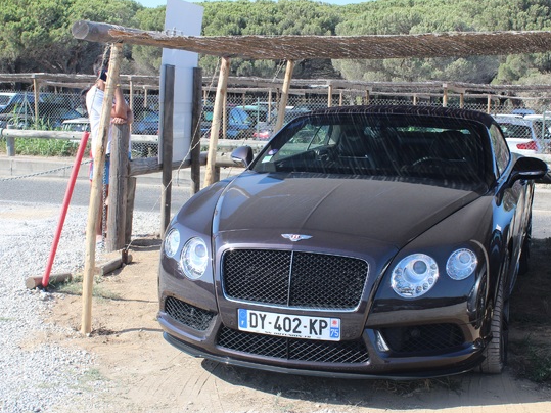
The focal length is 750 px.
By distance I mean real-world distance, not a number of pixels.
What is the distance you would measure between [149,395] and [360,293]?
1364mm

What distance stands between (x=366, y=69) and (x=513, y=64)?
788 cm

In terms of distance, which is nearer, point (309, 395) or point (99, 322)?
point (309, 395)

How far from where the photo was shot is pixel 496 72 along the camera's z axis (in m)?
39.4

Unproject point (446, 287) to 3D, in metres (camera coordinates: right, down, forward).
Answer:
(0.93, 0.44, 4.05)

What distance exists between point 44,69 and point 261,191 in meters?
39.2

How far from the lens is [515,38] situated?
487 cm

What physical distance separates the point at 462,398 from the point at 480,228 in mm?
987

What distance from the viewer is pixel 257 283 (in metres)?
4.25

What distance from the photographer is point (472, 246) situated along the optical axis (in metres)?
4.18

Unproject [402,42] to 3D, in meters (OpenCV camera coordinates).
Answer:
(0.92, -1.19, 5.39)

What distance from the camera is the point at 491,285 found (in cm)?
425

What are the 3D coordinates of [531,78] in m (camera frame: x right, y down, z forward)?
(12.33, -6.19, 35.70)

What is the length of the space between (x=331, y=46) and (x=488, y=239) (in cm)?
240

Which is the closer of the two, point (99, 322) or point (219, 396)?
point (219, 396)

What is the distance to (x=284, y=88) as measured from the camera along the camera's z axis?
815 cm

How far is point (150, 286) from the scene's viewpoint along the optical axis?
21.8 ft

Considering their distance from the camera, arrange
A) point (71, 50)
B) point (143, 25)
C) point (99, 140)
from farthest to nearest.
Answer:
1. point (143, 25)
2. point (71, 50)
3. point (99, 140)

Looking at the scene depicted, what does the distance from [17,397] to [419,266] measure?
7.79 feet

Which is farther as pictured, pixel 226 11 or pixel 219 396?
pixel 226 11

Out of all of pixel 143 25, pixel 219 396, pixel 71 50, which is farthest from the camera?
pixel 143 25

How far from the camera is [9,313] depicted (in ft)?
18.9

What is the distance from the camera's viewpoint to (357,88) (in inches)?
840
